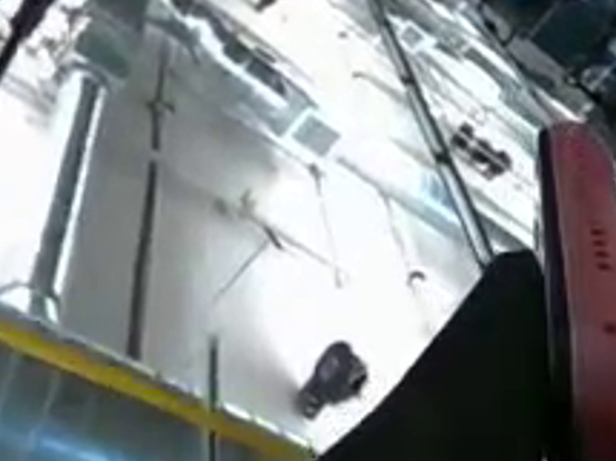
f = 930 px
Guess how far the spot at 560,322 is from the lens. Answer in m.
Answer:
About 0.081 m.
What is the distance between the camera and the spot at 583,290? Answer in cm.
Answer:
It's roughly 8.2 cm from the lens.
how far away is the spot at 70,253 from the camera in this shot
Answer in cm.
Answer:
About 358.3 cm from the camera.
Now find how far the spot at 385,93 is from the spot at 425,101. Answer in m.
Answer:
Best guess: 0.215 m.
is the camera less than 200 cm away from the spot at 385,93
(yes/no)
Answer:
No
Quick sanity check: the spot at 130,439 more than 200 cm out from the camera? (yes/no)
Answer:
Yes
